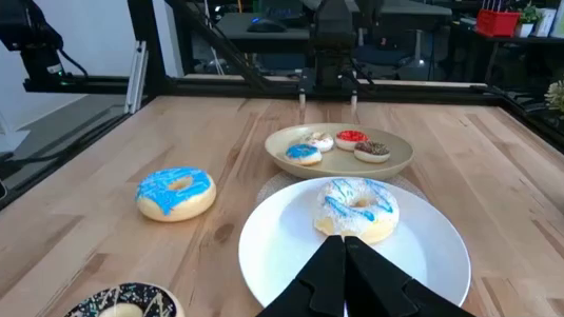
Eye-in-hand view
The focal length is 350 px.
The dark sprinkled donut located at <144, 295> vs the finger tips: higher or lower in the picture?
The dark sprinkled donut located at <144, 295> is lower in the picture.

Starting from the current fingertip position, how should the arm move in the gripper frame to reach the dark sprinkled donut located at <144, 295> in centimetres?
13.0 cm left, 9.7 cm down and 10.3 cm forward, relative to the hand.

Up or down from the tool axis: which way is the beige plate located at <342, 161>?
In the gripper's frame, the vertical direction toward the beige plate located at <342, 161> is down.

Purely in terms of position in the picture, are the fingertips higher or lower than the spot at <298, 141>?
In the picture, the fingertips appear lower than the spot at <298, 141>.

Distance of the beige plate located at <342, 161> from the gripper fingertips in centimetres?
I estimate 36.6 cm.

